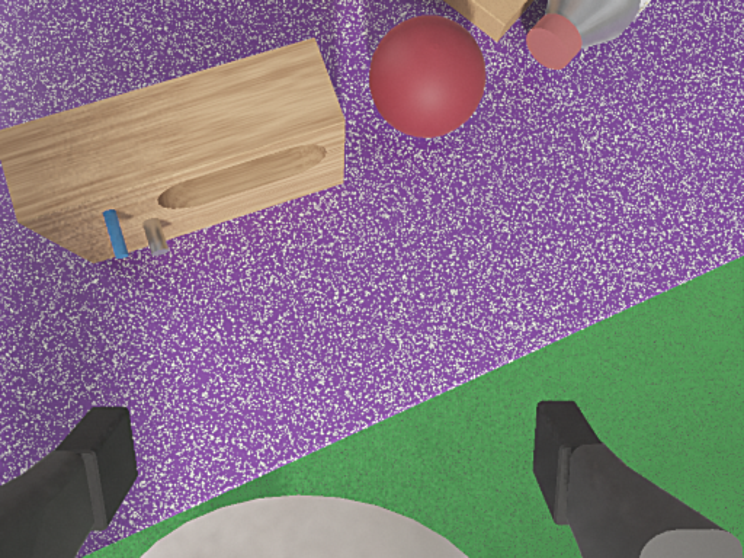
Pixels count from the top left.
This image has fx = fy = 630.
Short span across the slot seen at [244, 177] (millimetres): 38
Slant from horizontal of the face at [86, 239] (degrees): 90
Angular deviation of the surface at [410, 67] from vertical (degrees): 60
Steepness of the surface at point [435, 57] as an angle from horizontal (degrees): 9
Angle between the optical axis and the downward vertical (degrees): 11
